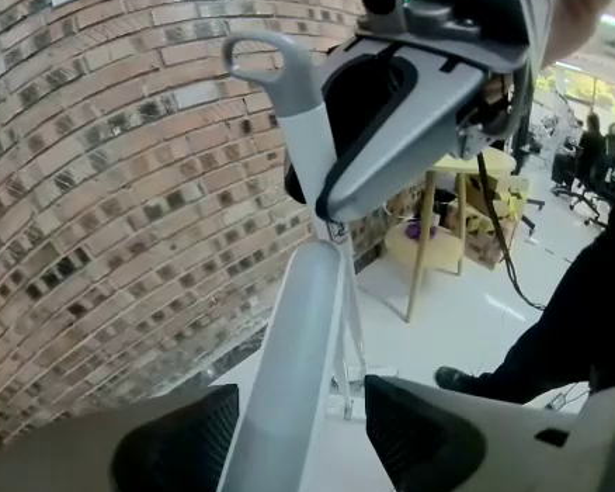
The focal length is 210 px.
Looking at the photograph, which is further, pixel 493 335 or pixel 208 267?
pixel 493 335

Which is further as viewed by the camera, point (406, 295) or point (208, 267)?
point (406, 295)

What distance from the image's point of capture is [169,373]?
64.9 cm

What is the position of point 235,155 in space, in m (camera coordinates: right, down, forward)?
(-0.210, -0.272, 0.596)

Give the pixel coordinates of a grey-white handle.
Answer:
(291, 360)

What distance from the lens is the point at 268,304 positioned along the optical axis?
0.89m

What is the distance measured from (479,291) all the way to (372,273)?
0.62 meters

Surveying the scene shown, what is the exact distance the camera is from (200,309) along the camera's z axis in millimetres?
675

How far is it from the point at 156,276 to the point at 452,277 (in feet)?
4.62

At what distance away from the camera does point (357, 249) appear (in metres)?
1.18

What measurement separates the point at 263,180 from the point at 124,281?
0.53 meters

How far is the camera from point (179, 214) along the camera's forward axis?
0.55 meters

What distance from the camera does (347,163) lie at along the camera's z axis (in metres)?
0.09

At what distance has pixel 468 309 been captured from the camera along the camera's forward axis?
0.89 metres

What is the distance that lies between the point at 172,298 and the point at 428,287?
1.20 meters

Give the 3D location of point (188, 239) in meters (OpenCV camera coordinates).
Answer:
(-0.353, -0.027, 0.585)

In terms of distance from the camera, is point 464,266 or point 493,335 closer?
point 493,335

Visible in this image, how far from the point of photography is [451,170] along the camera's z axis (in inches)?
20.24
